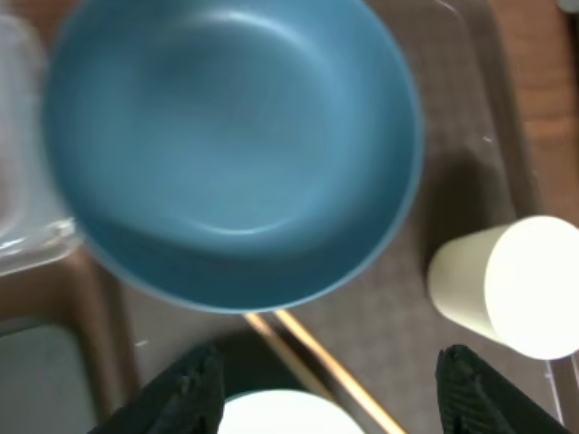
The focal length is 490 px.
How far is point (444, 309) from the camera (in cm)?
31.2
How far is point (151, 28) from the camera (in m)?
0.277
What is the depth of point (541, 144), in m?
0.376
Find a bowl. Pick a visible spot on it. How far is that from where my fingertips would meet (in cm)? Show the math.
Where the fingertips would meet: pixel (323, 370), depth ≈ 9.5 cm
Bowl: pixel (232, 124), depth ≈ 30.0 cm
Forward = object depth − fingertip depth = 30.0 − 9.5 = 20.5 cm
Right of the fingertips ≈ -5.8 cm
Down from the fingertips ≈ -8.1 cm
Total distance = √(forward² + right² + down²) = √(20.5² + (-5.8)² + (-8.1)²) = 22.8 cm
